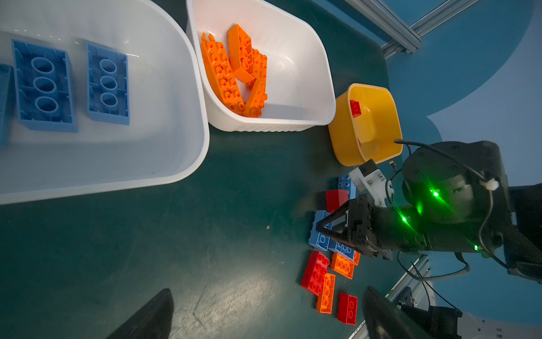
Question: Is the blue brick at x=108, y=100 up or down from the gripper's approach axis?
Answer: Up.

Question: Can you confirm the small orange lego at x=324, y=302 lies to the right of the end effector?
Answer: Yes.

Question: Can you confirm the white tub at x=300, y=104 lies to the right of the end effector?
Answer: Yes.

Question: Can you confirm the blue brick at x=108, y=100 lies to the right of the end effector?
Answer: No.

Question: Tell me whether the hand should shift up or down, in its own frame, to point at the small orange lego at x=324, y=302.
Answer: Down.

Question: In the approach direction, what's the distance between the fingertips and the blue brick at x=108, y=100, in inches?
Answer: 5.4 inches.

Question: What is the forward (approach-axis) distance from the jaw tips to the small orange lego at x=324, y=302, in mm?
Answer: 151 millimeters.

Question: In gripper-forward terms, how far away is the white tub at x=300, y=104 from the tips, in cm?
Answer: 33.6 centimeters.

